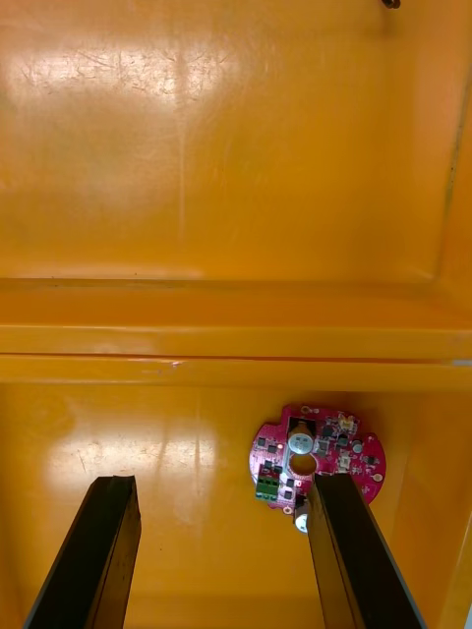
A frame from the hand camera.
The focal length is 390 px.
Which has the lower depth value, the spot at pixel (324, 107) or the round red circuit board near (317, 460)? Answer: spot at pixel (324, 107)
How far back from the spot at pixel (70, 354) is the spot at pixel (275, 184) along the optical axis in cm? Answer: 3.5
the spot at pixel (221, 262) vs the spot at pixel (151, 367), which is further away Answer: spot at pixel (221, 262)
Work out how far the spot at pixel (288, 154) is from the camera's viewpoint. In cm, please. Answer: 21.3
Checking: how far is the round red circuit board near (317, 460) from the spot at pixel (151, 367) in cm? Answer: 14.6
What distance separates the spot at pixel (285, 58) from the camera in cm? Answer: 19.8
